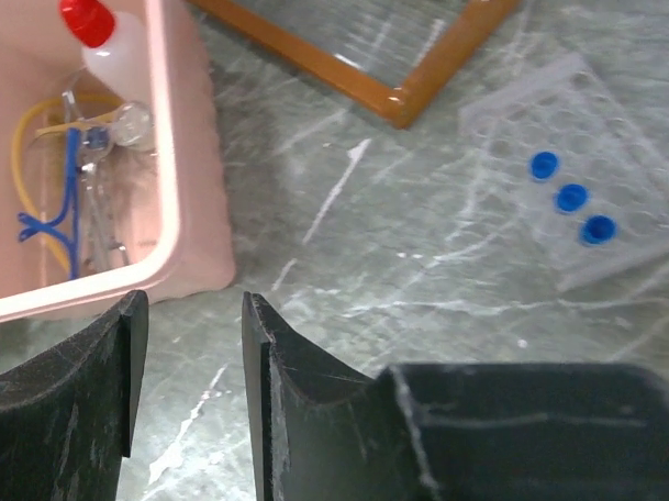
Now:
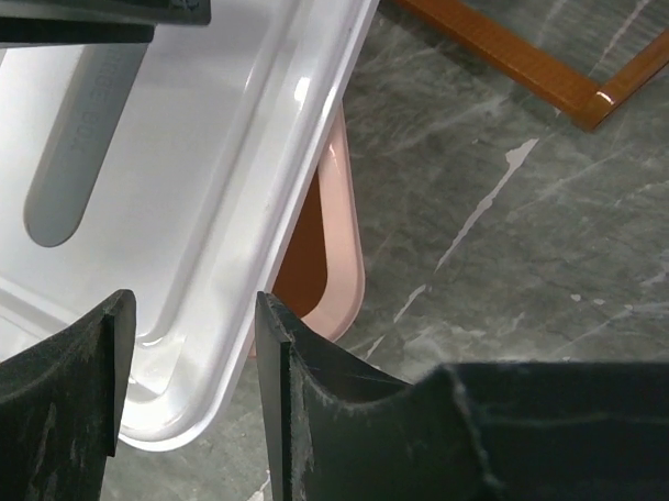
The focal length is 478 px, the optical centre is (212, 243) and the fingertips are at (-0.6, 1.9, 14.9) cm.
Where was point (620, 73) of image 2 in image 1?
[407, 80]
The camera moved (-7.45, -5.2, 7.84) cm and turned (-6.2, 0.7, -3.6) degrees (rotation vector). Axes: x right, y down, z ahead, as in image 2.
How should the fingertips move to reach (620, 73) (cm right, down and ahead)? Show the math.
In image 1: (407, 80)
Lens distortion: small
Corrected for the turn = (407, 80) rotated by (6.2, -0.7, 3.6) degrees = (420, 34)
Shift in x = 420 − 620 = -200 px
Pixels from centre = 420 − 212 = 208 px
Depth = (focal length × move right − pixels from centre × move ahead) ÷ shift = (478 × (-7.45) − 208 × 7.84) ÷ (-200) = (-3561.1 − 1630.72) ÷ (-200) = -5191.82 ÷ (-200) = 26.0 cm
Right of the camera ≈ 22.5 cm
Down from the camera ≈ -9.4 cm
From the fingertips = (right, down, depth) − fingertips = (22.5, -9.4, 26.0) − (-0.6, 1.9, 14.9) = (23.1, -11.3, 11.1) cm
If I closed now, would that point be between the fingertips? no
